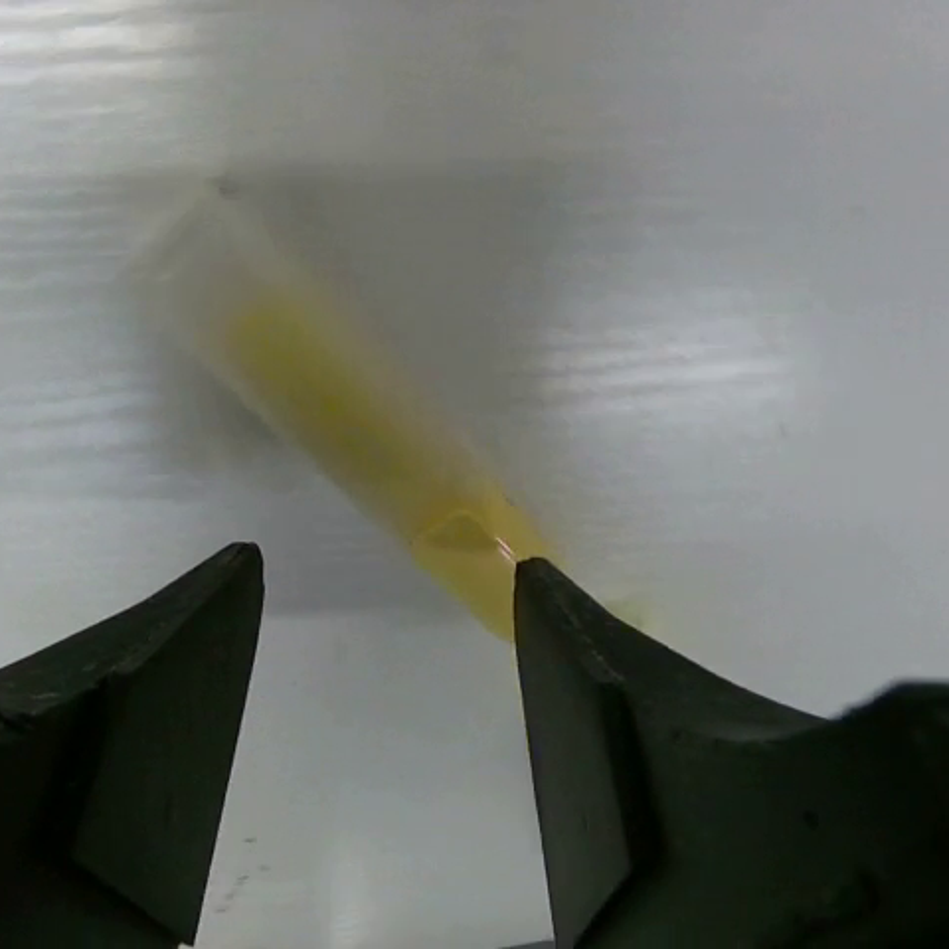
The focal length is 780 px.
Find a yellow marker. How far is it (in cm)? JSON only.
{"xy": [254, 317], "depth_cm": 13.9}
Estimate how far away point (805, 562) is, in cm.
20.0
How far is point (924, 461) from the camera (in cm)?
18.8
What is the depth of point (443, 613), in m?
0.190
